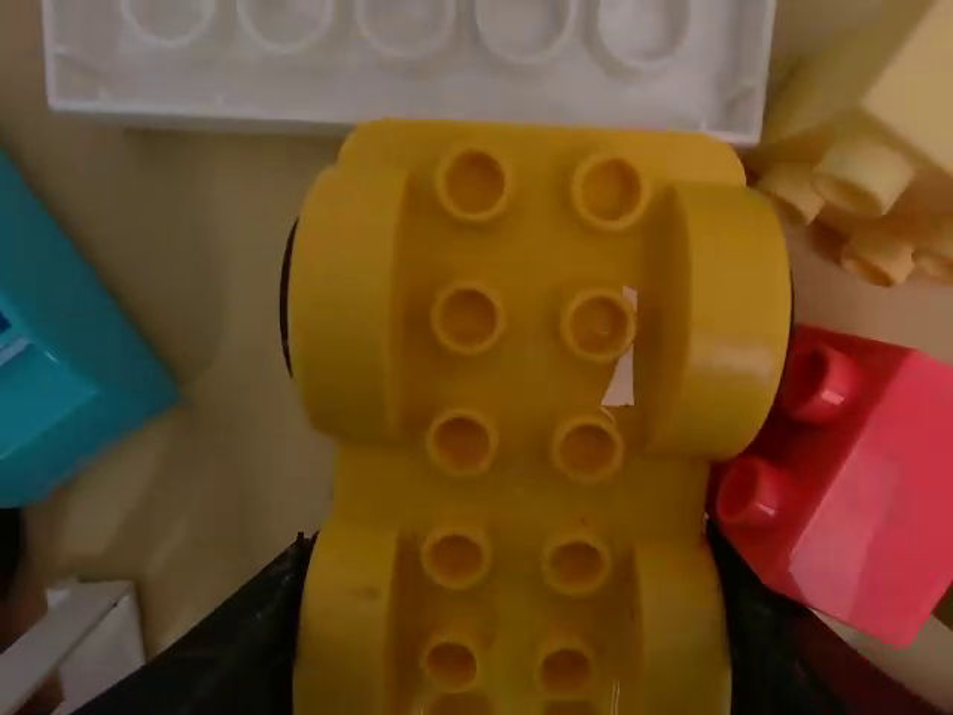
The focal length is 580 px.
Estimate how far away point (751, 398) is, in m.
0.064
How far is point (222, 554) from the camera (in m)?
0.106
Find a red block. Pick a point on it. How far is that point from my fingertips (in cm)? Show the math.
Where the fingertips would meet: at (492, 574), depth ≈ 9.5 cm
Red block: at (856, 508), depth ≈ 7.0 cm
Ahead = object depth − fingertip depth = 7.0 − 9.5 = -2.5 cm
Right of the fingertips ≈ 4.4 cm
Down from the fingertips ≈ -1.7 cm
Straight-line distance = √(ahead² + right² + down²) = √((-2.5)² + 4.4² + (-1.7)²) = 5.3 cm
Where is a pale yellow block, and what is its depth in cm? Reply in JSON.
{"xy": [879, 105], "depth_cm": 6.4}
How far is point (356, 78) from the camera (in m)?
0.081
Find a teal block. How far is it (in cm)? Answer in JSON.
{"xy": [75, 359], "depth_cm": 7.6}
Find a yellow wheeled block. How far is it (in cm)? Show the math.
Location: (529, 374)
Edge pixels: (308, 417), (766, 417)
Size in pixels = 766 − 308 = 458 px
Actual size ≈ 5.3 cm
Distance from the camera = focal length × actual size / size in pixels = 580 × 5.3 / 458 = 6.7 cm
